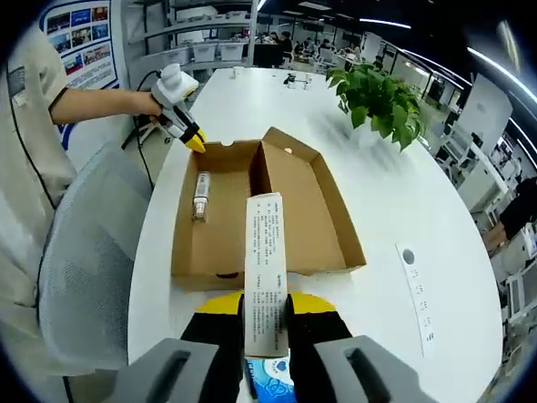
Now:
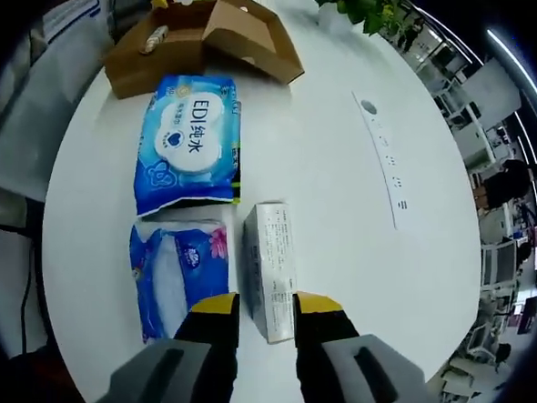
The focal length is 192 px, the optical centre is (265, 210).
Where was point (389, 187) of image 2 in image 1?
[420, 328]
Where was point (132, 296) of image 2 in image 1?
out of view
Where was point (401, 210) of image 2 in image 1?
[429, 341]
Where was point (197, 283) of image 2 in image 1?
out of view
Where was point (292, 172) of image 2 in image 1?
hidden
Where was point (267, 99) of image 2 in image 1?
[334, 293]
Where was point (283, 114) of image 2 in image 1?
[348, 305]
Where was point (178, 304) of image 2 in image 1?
out of view
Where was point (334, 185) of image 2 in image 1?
hidden
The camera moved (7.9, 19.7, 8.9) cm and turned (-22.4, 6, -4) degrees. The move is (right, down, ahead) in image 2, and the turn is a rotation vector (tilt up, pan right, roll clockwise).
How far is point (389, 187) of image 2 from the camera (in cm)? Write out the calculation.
Same point in image 1: (420, 328)
Lens distortion: too large to triangulate
Depth by eye: about 27.1 cm
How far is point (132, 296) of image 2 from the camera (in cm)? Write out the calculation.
Same point in image 1: out of view, so can't triangulate
Depth by eye: about 16.1 cm
